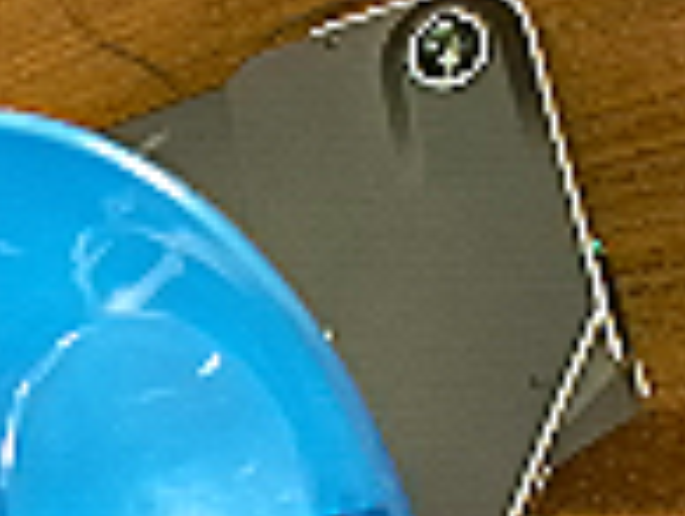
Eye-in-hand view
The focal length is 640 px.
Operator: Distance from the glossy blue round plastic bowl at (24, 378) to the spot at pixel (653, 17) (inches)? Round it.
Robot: 25 inches
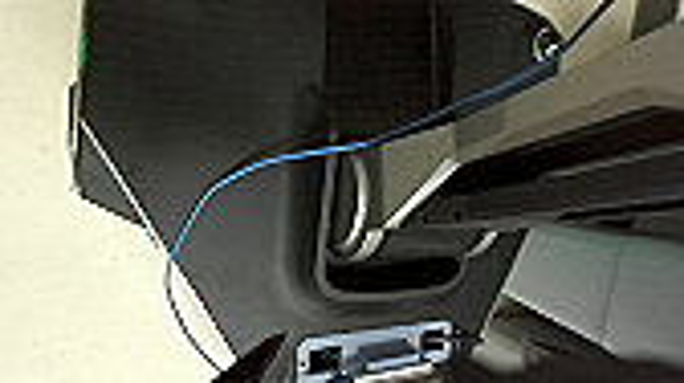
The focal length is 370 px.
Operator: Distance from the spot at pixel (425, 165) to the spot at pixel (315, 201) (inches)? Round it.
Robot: 5 inches
